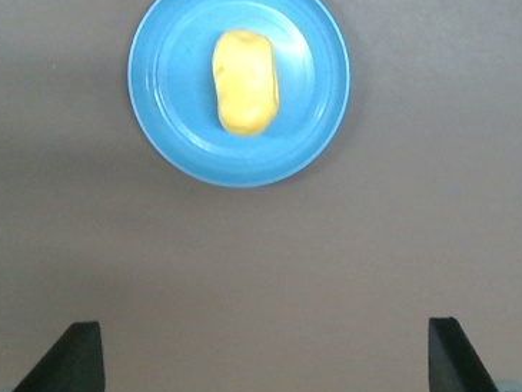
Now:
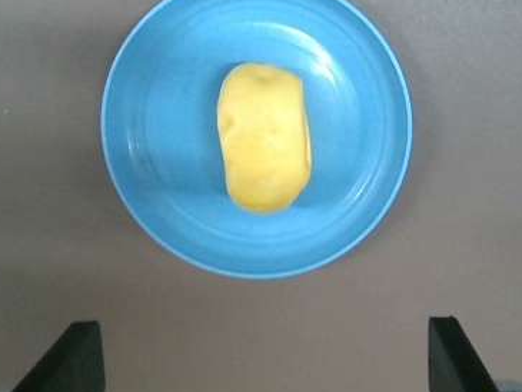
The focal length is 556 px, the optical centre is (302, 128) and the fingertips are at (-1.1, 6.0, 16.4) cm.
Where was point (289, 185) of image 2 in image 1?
[263, 114]
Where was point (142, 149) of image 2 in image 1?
[156, 92]
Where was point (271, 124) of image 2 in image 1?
[250, 70]
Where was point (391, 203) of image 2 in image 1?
[334, 132]
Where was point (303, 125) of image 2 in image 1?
[273, 73]
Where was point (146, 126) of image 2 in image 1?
[159, 76]
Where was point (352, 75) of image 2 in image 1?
[308, 40]
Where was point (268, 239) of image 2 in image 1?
[248, 160]
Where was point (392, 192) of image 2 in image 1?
[336, 124]
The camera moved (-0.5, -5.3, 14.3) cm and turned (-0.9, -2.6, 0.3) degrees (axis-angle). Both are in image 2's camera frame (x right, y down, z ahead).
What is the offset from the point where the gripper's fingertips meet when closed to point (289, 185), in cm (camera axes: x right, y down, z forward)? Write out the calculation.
Match in image 1: (263, 114)
Lens distortion: small
Corrected for the turn = (263, 114) rotated by (0.9, 2.6, -0.3) degrees = (288, 105)
Parallax in y = 105 − 185 = -80 px
Pixels from centre = 105 − 128 = -23 px
Depth = (focal length × move down − pixels from centre × move ahead) / parallax = (556 × (-5.3) − (-23) × 14.3) / (-80) = (-2946.8 − (-328.9)) / (-80) = -2617.9 / (-80) = 32.7 cm
Right of the camera = (x − centre x) × depth / focal length = (289 − 302) × 32.7 / 556 = -0.8 cm
Down from the camera = (y − centre y) × depth / focal length = (185 − 128) × 32.7 / 556 = 3.4 cm
From the fingertips = (right, down, depth) − fingertips = (-0.8, 3.4, 32.7) − (-1.1, 6.0, 16.4) = (0.3, -2.6, 16.3) cm
Between the fingers? no
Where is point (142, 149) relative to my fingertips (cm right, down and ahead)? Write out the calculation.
Match in image 1: (156, 92)
Lens distortion: small
Corrected for the turn = (156, 92) rotated by (0.9, 2.6, -0.3) degrees = (182, 84)
Parallax in y = 84 − 149 = -65 px
Pixels from centre = 84 − 128 = -44 px
Depth = (focal length × move down − pixels from centre × move ahead) / parallax = (556 × (-5.3) − (-44) × 14.3) / (-65) = (-2946.8 − (-629.2)) / (-65) = -2317.6 / (-65) = 35.7 cm
Right of the camera = (x − centre x) × depth / focal length = (142 − 302) × 35.7 / 556 = -10.3 cm
Down from the camera = (y − centre y) × depth / focal length = (149 − 128) × 35.7 / 556 = 1.3 cm
From the fingertips = (right, down, depth) − fingertips = (-10.3, 1.3, 35.7) − (-1.1, 6.0, 16.4) = (-9.2, -4.7, 19.3) cm
Between the fingers? no
